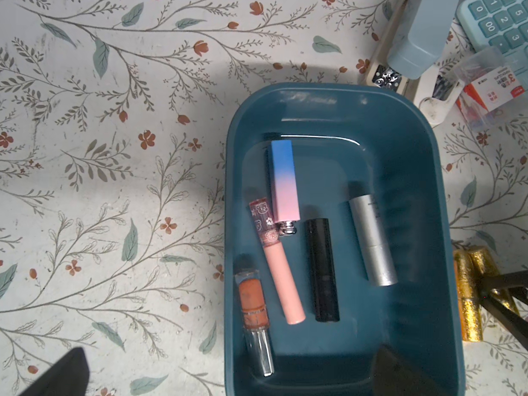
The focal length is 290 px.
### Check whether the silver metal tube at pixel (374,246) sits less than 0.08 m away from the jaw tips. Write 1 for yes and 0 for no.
0

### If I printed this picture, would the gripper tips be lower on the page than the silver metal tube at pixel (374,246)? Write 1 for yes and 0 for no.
1

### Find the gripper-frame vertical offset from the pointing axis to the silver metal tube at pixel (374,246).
down by 0.060 m

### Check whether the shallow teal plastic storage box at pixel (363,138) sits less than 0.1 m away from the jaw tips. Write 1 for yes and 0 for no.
0

